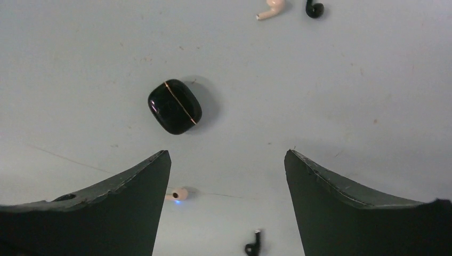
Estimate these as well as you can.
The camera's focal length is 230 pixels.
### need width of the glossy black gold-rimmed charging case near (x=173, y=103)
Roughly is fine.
4 cm.

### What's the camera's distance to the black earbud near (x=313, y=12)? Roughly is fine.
24 cm.

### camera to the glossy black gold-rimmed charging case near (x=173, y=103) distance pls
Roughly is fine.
22 cm.

